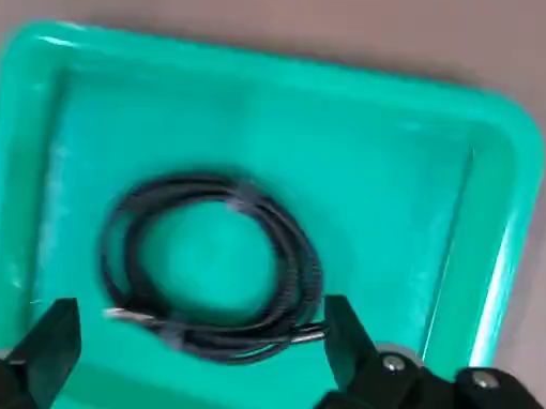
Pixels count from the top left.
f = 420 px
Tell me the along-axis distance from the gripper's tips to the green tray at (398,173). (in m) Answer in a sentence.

Ignoring sideways offset, the green tray at (398,173) is ahead of the fingertips along the approach axis by 0.118 m.

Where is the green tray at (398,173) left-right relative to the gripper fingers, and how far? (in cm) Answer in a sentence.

The lateral move that lines the hand up with the green tray at (398,173) is 11.9 cm to the right.

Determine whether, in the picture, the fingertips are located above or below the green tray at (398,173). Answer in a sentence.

The fingertips appear below the green tray at (398,173) in the picture.

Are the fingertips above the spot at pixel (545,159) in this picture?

No.

